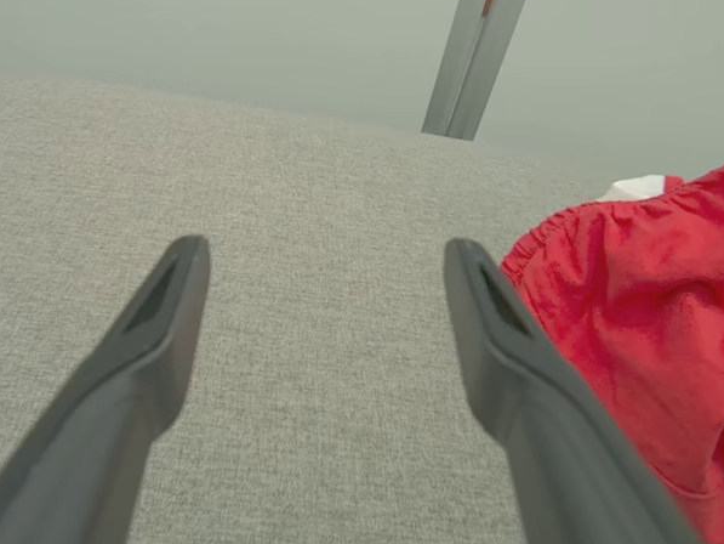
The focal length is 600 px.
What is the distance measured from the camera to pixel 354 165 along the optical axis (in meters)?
0.392

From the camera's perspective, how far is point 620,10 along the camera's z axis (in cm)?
72.0

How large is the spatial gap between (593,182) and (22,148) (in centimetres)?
39.8

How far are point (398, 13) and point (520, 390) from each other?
707 mm

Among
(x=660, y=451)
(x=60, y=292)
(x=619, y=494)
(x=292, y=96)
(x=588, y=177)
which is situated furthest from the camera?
(x=292, y=96)

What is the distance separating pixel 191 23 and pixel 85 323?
22.63 inches

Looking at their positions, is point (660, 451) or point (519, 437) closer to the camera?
point (519, 437)

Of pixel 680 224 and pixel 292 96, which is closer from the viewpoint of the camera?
pixel 680 224

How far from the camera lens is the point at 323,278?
0.287 m

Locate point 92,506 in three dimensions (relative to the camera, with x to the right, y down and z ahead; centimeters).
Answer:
(-2.9, 2.5, 6.3)

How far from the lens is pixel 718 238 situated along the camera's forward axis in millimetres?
234

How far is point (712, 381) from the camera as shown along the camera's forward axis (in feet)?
0.680

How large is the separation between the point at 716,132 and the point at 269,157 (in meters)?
0.716

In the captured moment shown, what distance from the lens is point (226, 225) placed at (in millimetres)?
303

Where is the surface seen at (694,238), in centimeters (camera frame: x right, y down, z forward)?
(12.8, -1.4, 23.8)

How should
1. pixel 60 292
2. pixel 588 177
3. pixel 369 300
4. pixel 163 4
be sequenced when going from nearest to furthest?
pixel 60 292 < pixel 369 300 < pixel 588 177 < pixel 163 4

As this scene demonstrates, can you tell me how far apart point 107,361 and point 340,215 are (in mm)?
262

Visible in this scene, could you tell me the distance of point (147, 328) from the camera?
0.081 meters

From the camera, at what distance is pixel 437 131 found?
805 mm

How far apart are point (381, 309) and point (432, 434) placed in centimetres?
6.6

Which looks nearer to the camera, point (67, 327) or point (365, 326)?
point (67, 327)

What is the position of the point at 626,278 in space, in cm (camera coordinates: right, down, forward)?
(10.2, 0.2, 24.0)

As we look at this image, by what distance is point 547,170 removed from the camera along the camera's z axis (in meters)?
0.462
